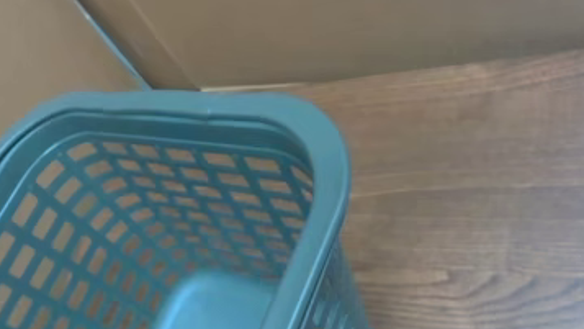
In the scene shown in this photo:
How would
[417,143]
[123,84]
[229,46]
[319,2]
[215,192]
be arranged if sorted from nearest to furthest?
1. [215,192]
2. [417,143]
3. [319,2]
4. [229,46]
5. [123,84]

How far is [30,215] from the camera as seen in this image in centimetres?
42.1

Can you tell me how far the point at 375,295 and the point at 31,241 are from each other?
318 millimetres

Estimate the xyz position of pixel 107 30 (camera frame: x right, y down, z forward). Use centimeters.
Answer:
(-28.2, -20.5, 78.3)

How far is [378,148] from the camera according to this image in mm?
616

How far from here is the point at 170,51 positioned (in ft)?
2.57

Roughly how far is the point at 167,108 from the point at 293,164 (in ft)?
0.31

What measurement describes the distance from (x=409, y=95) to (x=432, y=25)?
8.1 centimetres

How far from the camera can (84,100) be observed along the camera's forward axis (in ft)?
1.31

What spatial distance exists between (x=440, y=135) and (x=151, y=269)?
1.103 feet

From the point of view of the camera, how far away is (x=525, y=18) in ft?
1.95

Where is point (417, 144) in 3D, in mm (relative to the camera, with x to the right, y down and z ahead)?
(132, -21, 600)

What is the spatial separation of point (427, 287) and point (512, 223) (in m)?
0.10

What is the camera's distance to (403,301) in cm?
50.5

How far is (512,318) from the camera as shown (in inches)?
18.36

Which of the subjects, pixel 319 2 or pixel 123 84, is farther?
pixel 123 84

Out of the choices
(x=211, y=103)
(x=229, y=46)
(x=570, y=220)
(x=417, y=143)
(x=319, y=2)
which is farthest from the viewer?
(x=229, y=46)

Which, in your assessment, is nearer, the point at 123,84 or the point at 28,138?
the point at 28,138

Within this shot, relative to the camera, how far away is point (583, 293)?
46.0 centimetres

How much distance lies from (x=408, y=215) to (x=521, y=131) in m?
0.14

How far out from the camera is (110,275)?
48.6 centimetres

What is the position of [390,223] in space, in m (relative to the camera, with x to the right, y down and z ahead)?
(0.096, 0.060, 0.557)

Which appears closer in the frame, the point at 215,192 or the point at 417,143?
the point at 215,192
